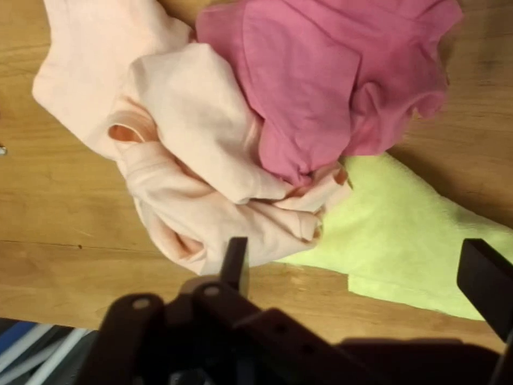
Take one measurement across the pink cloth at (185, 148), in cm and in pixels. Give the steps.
True span ≈ 27.8 cm
Opposite edges: (50, 25), (297, 251)
Span in pixels = √((297 − 50)² + (251 − 25)²) = 335 px
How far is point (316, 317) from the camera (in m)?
0.44
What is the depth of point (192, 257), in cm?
29.3
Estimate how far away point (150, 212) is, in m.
0.31
